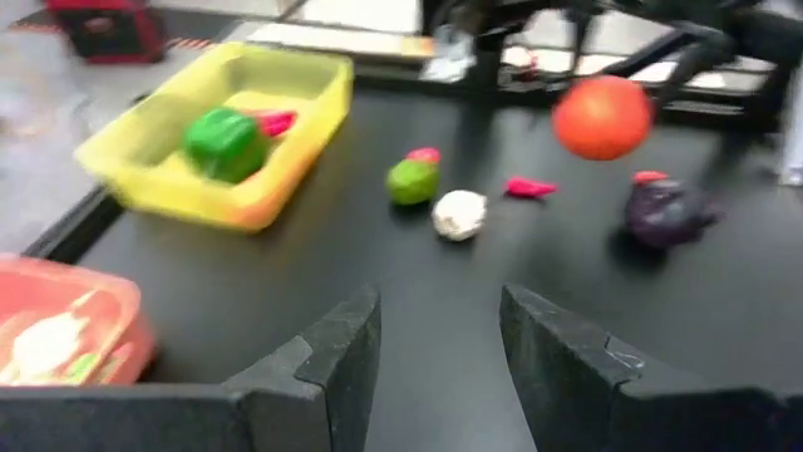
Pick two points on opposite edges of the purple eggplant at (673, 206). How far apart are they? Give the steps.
Actual span ≈ 6.0 cm
Edges: (656, 246), (683, 185)
Span in the image = √((683 - 656)² + (246 - 185)²) = 67 px
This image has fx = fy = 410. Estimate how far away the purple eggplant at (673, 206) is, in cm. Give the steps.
Depth = focal length × actual span / span in the image = 410 × 6.0 / 67 = 36.7 cm
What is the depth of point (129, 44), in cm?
229.9
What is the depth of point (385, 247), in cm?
38.9
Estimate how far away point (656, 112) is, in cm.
33.5
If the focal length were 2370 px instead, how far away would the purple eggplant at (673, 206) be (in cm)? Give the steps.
Depth = focal length × actual span / span in the image = 2370 × 6.0 / 67 = 212.2 cm
